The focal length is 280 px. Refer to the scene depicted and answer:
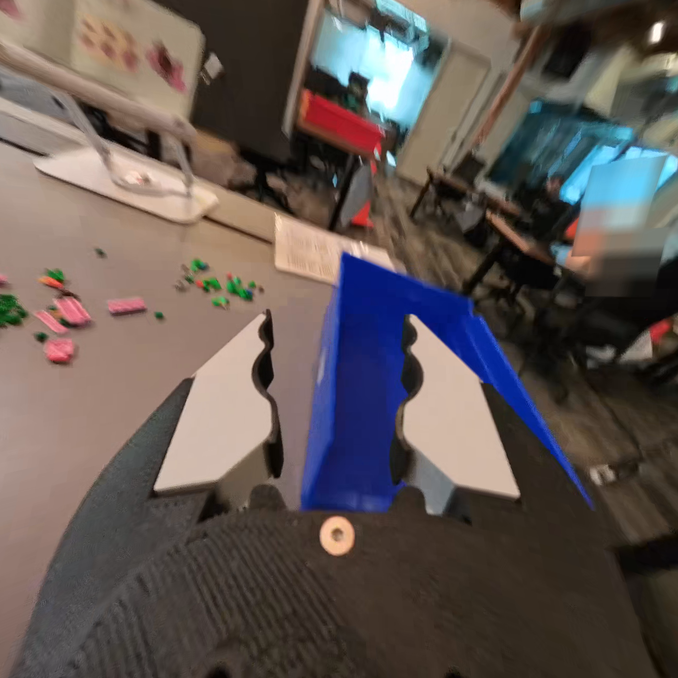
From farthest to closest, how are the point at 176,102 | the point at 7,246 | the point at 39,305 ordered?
the point at 176,102, the point at 7,246, the point at 39,305

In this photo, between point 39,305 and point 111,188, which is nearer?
point 39,305

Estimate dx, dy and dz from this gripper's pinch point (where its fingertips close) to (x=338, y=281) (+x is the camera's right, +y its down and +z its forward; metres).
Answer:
(-0.001, -0.051, 0.170)

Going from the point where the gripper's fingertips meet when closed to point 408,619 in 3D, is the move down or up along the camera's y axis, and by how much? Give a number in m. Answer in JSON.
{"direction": "down", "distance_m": 0.055}

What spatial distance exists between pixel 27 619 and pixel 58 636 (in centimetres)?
18.6

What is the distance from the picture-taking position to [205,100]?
1.238ft

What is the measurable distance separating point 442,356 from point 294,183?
366.8 cm

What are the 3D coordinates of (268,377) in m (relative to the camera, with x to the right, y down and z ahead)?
(-0.026, 0.015, 0.107)

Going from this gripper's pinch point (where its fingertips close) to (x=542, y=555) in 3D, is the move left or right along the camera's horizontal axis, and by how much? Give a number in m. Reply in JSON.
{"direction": "right", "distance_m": 0.036}

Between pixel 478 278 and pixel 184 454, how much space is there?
2568mm

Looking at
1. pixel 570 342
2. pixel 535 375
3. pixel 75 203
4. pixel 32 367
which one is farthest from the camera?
pixel 535 375

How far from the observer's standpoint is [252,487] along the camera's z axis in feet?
0.23

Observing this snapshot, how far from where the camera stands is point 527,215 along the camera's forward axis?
6.733 ft

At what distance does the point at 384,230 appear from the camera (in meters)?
3.29

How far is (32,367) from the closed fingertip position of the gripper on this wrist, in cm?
26.3

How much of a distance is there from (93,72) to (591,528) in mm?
580

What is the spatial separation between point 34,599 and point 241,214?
1.899 ft

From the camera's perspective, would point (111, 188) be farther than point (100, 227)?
Yes

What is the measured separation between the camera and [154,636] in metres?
0.04

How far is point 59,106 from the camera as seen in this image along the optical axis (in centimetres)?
231.1

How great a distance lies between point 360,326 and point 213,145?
13.07 inches

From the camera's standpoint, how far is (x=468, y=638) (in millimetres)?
39

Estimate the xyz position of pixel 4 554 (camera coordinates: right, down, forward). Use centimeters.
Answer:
(-18.6, 12.0, 15.8)

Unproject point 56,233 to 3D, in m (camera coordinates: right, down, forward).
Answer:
(-0.343, -0.128, 0.346)

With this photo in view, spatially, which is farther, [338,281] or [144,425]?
[338,281]

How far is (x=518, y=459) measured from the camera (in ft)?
0.22

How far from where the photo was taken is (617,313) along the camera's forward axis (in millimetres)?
1605
